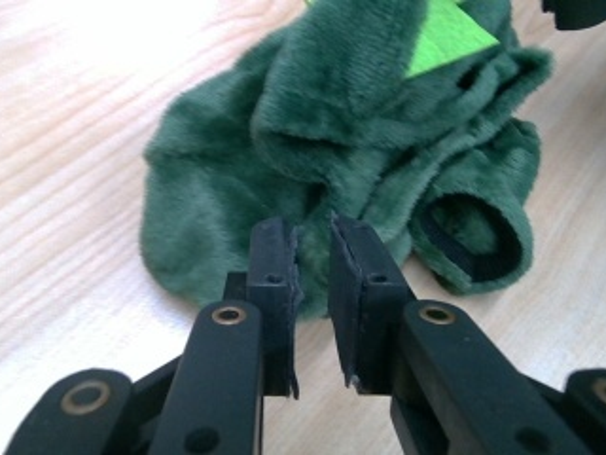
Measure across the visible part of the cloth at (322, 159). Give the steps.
Actual size: about 15.9 cm
Edge pixels: (146, 159), (538, 159)
Size in the image = 538 - 146 = 392 px
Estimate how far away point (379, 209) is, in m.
0.142
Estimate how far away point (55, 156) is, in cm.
18.7
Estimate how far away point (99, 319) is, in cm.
15.9
